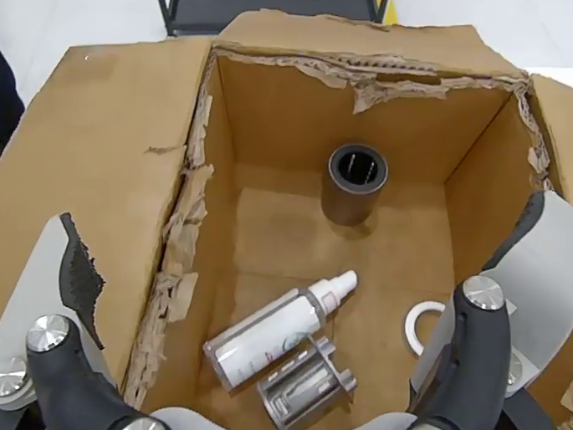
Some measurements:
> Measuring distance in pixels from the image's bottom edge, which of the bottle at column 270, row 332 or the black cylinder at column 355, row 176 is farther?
the black cylinder
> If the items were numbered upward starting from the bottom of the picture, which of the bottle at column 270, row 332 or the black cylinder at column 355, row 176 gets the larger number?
the black cylinder
